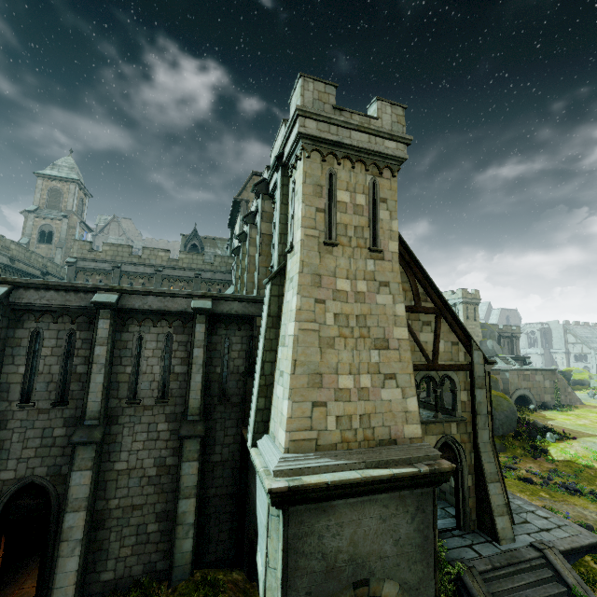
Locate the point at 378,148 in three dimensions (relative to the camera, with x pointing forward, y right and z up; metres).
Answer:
(10.06, 2.69, 5.05)

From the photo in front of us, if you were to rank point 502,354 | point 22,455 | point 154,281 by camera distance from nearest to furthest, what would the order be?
point 22,455 → point 154,281 → point 502,354

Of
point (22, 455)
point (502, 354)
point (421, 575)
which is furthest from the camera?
point (502, 354)

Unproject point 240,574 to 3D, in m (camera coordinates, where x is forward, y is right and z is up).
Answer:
(10.30, -2.01, -9.52)

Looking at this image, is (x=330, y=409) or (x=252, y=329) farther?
(x=252, y=329)

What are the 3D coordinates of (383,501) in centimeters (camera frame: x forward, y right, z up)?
(791, 226, -538)

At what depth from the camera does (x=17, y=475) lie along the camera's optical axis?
9555mm

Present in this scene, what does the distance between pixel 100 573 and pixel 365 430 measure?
32.4 feet

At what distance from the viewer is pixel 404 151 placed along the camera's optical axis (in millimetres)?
10438

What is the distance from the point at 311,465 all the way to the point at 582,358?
9702 cm

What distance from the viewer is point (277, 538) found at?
22.9 feet

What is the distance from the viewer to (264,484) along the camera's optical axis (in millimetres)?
7102

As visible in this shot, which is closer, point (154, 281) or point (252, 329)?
point (252, 329)

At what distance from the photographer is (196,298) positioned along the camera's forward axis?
38.3ft

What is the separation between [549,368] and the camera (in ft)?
127

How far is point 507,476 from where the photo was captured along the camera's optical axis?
2009 centimetres

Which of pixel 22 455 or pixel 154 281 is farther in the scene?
pixel 154 281

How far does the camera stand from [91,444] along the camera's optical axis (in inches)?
383

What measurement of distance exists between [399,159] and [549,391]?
43669 mm

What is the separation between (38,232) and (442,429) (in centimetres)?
5436

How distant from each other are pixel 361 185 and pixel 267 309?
5.22 metres

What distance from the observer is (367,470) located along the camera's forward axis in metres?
7.82

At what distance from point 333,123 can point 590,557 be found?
18.8 meters
